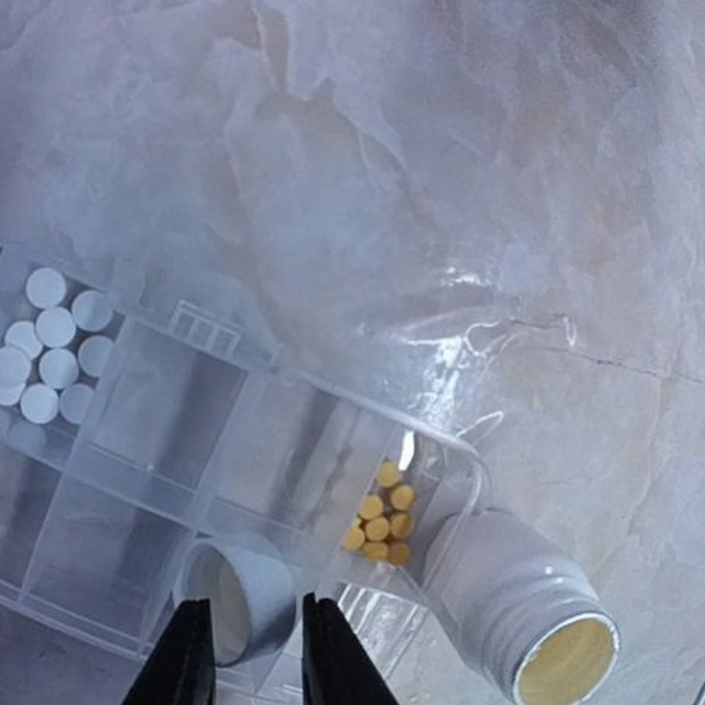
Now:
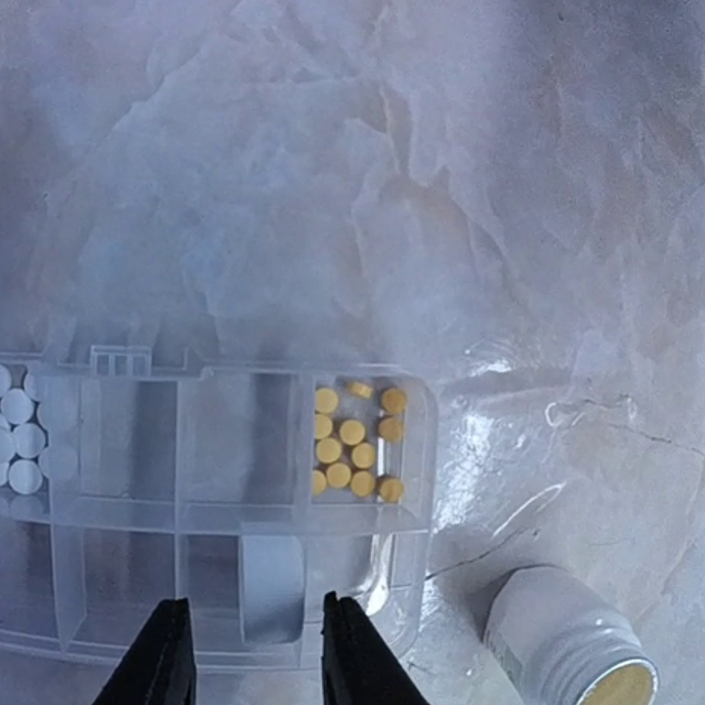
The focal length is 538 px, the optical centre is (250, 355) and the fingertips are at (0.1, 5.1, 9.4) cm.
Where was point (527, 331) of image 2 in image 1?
[437, 247]
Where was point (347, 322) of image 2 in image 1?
[225, 252]
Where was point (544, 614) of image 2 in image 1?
[480, 564]
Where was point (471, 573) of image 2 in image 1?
[403, 521]
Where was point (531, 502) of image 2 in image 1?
[460, 438]
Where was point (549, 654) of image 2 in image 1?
[486, 610]
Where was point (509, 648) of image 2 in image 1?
[444, 604]
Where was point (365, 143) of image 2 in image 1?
[237, 62]
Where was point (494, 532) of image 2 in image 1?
[422, 474]
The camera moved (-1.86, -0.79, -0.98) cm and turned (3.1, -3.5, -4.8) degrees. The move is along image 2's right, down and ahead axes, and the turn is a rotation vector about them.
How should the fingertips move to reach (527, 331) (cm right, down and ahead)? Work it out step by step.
Match in image 1: (437, 247)
Lens distortion: too large to triangulate
Depth ≈ 12.0 cm
Right of the camera ≈ 6.8 cm
Down from the camera ≈ -0.6 cm
Offset = (right, down, depth) - fingertips = (6.8, -0.6, 12.0) - (0.1, 5.1, 9.4) = (6.7, -5.7, 2.6) cm
Would the fingertips close on that exact spot? no
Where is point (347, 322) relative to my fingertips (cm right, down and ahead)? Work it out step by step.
Match in image 1: (225, 252)
Lens distortion: small
Corrected for the turn = (225, 252) rotated by (-3.1, 3.5, 4.8) degrees = (265, 282)
Disparity in x = 265 - 347 = -82 px
Pixels from centre = 265 - 250 = 15 px
Depth = (focal length × move right - pixels from centre × move ahead) / disparity = (538 × (-1.86) - 15 × (-0.98)) / (-82) = (-1000.68 - (-14.7)) / (-82) = -985.98 / (-82) = 12.0 cm
Right of the camera = (x - centre x) × depth / focal length = (347 - 250) × 12.0 / 538 = 2.2 cm
Down from the camera = (y - centre y) × depth / focal length = (322 - 355) × 12.0 / 538 = -0.7 cm
Offset = (right, down, depth) - fingertips = (2.2, -0.7, 12.0) - (0.1, 5.1, 9.4) = (2.1, -5.8, 2.6) cm
Would the fingertips close on that exact spot? no
